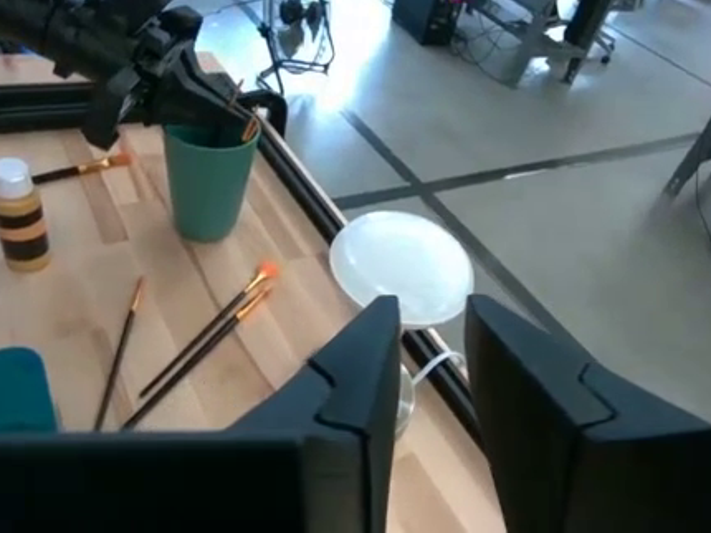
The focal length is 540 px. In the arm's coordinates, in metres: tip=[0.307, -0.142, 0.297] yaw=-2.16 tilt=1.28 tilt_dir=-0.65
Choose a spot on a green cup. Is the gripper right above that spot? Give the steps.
Green cup: at (207, 179)
Where the gripper would land: below the picture
Gap right in the picture ≈ -0.136 m
Gap up in the picture ≈ 0.331 m
Picture right, in the arm's axes = (cos(yaw), sin(yaw)) = (cos(-2.16), sin(-2.16)) = (-0.556, -0.831)
Picture up, in the arm's axes = (-sin(yaw), cos(yaw)) = (0.831, -0.556)
Move = gap right * picture right + gap up * picture up = -0.136 * (-0.556, -0.831) + 0.331 * (0.831, -0.556) = (0.351, -0.071) m
New position = tip + move = (0.307, -0.142) + (0.351, -0.071) = (0.658, -0.213) m
Length of the move = sqrt(0.351^2 + (-0.071)^2) = 0.358 m
Lined up (within 0.02 m)? 0.358 >= 0.02, so no
